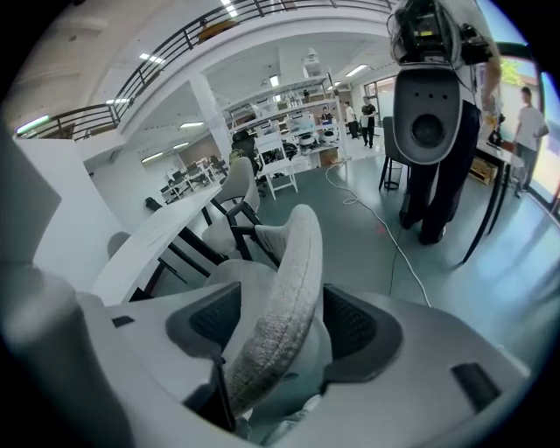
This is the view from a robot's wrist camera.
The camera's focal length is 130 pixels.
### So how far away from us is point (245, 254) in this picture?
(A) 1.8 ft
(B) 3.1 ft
A

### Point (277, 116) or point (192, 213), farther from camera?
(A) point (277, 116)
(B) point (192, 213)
A

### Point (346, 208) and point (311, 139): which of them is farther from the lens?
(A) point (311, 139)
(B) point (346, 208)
A

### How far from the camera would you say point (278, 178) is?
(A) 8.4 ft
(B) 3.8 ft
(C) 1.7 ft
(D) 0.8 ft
A

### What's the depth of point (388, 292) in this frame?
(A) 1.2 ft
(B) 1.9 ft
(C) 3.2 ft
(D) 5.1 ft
B

